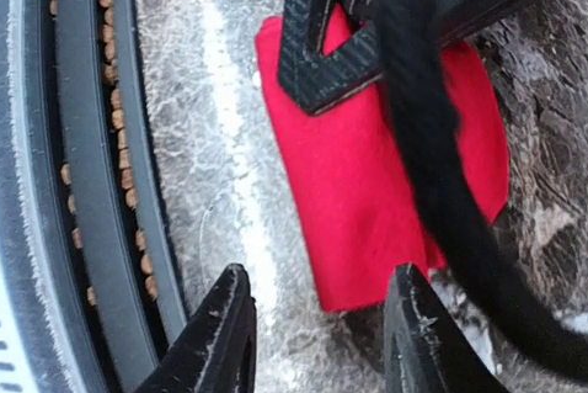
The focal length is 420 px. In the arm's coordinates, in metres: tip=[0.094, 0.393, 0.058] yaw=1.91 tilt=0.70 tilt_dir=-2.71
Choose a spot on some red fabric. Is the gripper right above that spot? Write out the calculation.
Red fabric: pixel (363, 230)
Going straight down, the gripper lands at: (329, 269)
Error right in the image ≈ 0.007 m
Error up in the image ≈ 0.009 m
Image right, in the arm's axes = (cos(yaw), sin(yaw)) = (cos(1.91), sin(1.91)) = (-0.333, 0.943)
Image up, in the arm's axes = (-sin(yaw), cos(yaw)) = (-0.943, -0.333)
Move = error right × image right + error up × image up = 0.007 × (-0.333, 0.943) + 0.009 × (-0.943, -0.333) = (-0.011, 0.004) m
Goal = tip + move = (0.094, 0.393) + (-0.011, 0.004) = (0.083, 0.397) m
Distance to move = √((-0.011)² + 0.004²) = 0.012 m
Lined up (within 0.02 m)? 0.012 < 0.02, so yes
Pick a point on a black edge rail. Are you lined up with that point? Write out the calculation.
Black edge rail: pixel (128, 58)
Going straight down, the gripper lands at: (329, 269)
Error right in the image ≈ -0.077 m
Error up in the image ≈ 0.065 m
Image right, in the arm's axes = (cos(yaw), sin(yaw)) = (cos(1.91), sin(1.91)) = (-0.333, 0.943)
Image up, in the arm's axes = (-sin(yaw), cos(yaw)) = (-0.943, -0.333)
Move = error right × image right + error up × image up = -0.077 × (-0.333, 0.943) + 0.065 × (-0.943, -0.333) = (-0.036, -0.094) m
Goal = tip + move = (0.094, 0.393) + (-0.036, -0.094) = (0.058, 0.299) m
Distance to move = √((-0.036)² + (-0.094)²) = 0.101 m
Lined up (within 0.02 m)? 0.101 ≥ 0.02, so no
